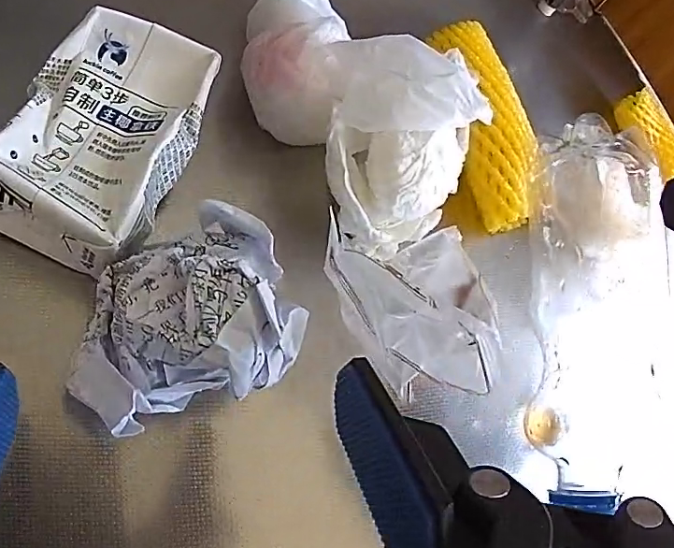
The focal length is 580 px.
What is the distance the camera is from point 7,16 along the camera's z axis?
0.596ft

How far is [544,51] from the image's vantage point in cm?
33.8

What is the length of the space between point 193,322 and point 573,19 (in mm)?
391

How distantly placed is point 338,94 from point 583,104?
230mm

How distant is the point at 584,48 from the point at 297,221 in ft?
0.969

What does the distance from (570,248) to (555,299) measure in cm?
2.1

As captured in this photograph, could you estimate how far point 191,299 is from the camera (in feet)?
0.409

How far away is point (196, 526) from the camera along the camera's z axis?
0.509ft

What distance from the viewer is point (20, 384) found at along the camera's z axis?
0.475 ft

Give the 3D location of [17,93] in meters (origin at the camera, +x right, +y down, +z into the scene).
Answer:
(-0.111, -0.064, 0.173)

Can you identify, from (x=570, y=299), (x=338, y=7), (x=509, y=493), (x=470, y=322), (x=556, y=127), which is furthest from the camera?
(x=556, y=127)

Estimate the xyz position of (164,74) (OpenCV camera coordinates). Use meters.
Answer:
(-0.056, -0.066, 0.176)

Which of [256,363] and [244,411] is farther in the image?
[244,411]

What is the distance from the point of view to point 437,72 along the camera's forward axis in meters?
0.176

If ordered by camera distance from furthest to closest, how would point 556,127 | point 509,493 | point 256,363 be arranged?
point 556,127
point 256,363
point 509,493

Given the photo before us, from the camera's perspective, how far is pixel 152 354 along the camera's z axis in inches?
4.93

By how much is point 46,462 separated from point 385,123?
5.65 inches

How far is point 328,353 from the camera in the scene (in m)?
0.193

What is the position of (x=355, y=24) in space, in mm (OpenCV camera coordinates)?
(14, -119, 262)

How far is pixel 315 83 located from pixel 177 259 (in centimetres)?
8.6

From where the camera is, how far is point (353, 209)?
185mm

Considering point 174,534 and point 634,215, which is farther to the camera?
point 634,215

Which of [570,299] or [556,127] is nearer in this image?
[570,299]
